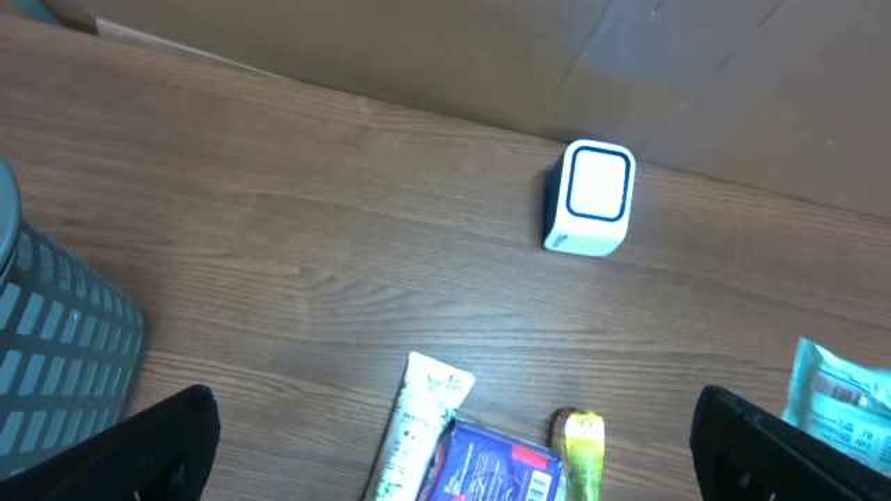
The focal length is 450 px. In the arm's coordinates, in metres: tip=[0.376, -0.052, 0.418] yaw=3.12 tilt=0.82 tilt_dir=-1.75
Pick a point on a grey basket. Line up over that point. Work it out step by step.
Grey basket: pixel (73, 327)
Spot straight below the gripper: (379, 412)
Error right in the picture ≈ -0.235 m
Error up in the picture ≈ 0.056 m
Picture right, in the arm's axes = (cos(yaw), sin(yaw)) = (cos(3.12), sin(3.12)) = (-1.000, 0.022)
Picture up, in the arm's axes = (-sin(yaw), cos(yaw)) = (-0.022, -1.000)
Move = error right · picture right + error up · picture up = -0.235 · (-1.000, 0.022) + 0.056 · (-0.022, -1.000) = (0.234, -0.061) m
New position = tip + move = (0.376, -0.052) + (0.234, -0.061) = (0.610, -0.113) m
Distance to move = √(0.234² + (-0.061)²) = 0.242 m
Lined up to begin with (within 0.02 m)? 0.242 ≥ 0.02, so no
